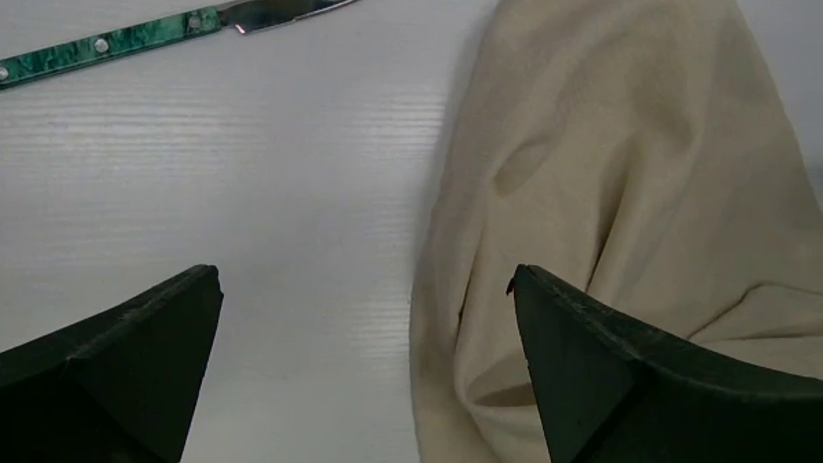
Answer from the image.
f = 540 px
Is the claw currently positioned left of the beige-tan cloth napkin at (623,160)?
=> Yes.
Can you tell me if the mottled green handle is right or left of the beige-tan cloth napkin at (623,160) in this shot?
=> Left.
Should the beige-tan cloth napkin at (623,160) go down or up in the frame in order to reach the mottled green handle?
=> Up.
